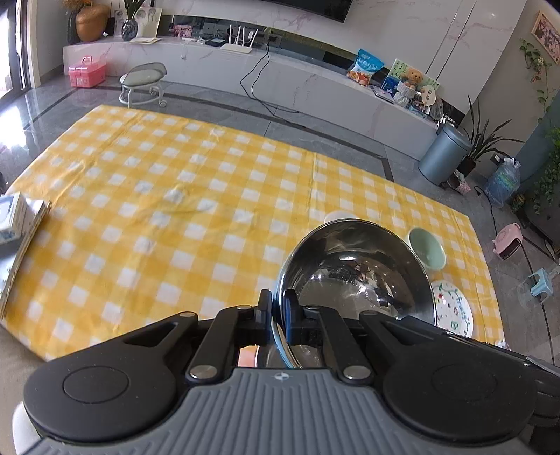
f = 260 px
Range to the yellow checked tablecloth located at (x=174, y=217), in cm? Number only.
40.2
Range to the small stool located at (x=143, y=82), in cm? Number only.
115.7
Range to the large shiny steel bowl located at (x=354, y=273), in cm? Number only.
19.7
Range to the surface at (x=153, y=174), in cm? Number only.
44.6
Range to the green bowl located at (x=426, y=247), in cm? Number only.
48.1
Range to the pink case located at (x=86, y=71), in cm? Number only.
122.7
